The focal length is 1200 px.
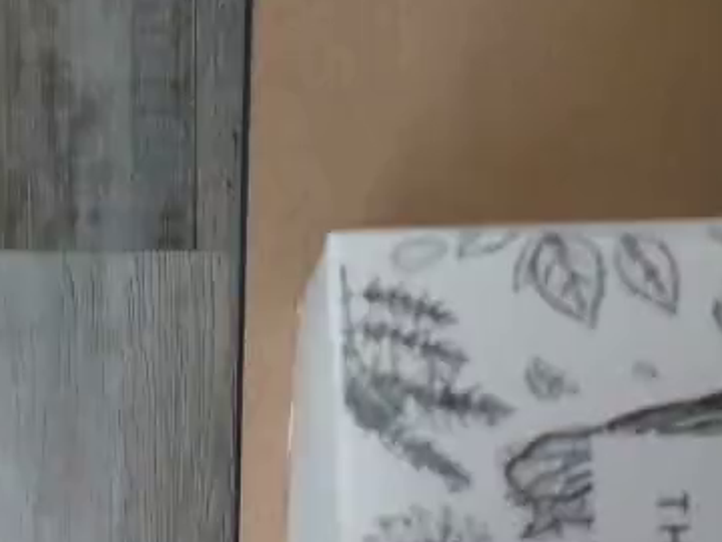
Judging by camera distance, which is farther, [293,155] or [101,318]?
[101,318]

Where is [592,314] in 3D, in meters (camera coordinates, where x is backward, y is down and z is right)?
(-0.121, 0.004, 0.023)

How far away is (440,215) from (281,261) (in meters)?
0.041

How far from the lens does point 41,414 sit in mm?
366

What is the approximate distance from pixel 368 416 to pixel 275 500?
0.181 m

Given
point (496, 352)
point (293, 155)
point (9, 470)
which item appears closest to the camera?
point (496, 352)

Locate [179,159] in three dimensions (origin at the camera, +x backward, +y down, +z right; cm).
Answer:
(-37.6, -3.5, -5.7)

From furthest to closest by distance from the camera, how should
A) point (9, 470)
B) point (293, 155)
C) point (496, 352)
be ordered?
point (9, 470) → point (293, 155) → point (496, 352)

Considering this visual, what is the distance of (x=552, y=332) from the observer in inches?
4.75

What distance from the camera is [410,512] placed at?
0.119 meters

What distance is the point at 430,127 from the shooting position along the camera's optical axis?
1.010 feet

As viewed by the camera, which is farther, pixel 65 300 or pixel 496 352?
pixel 65 300

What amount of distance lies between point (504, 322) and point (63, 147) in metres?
0.277

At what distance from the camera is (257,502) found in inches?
11.72

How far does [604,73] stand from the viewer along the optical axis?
312 millimetres

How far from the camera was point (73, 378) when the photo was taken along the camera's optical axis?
36.8cm

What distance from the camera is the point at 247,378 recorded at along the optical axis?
0.302m

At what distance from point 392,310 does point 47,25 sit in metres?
0.285

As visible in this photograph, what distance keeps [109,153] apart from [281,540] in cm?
14.3

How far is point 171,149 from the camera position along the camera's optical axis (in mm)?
376

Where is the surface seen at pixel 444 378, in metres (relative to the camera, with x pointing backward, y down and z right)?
(-0.120, 0.011, 0.008)

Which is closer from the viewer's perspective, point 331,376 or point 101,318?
point 331,376
